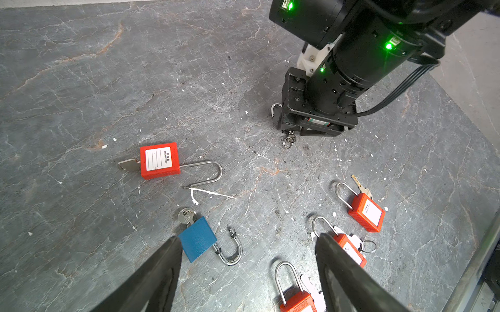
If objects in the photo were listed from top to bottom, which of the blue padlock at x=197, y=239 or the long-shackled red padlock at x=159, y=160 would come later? the blue padlock
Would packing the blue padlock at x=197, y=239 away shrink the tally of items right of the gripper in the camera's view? no
